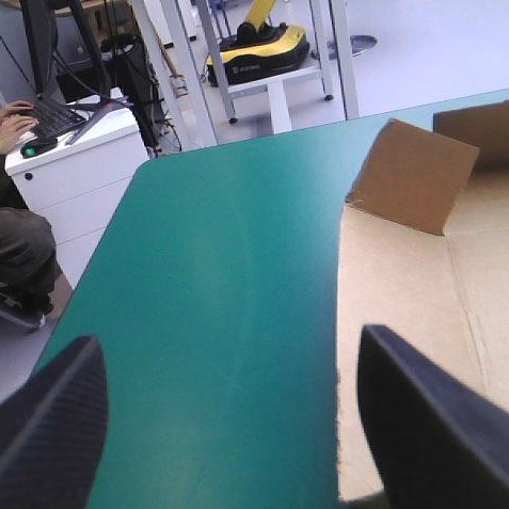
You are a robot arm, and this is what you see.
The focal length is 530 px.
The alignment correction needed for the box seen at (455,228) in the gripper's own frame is 213 millimetres to the right and 100 millimetres down.
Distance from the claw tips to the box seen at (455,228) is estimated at 425 millimetres.
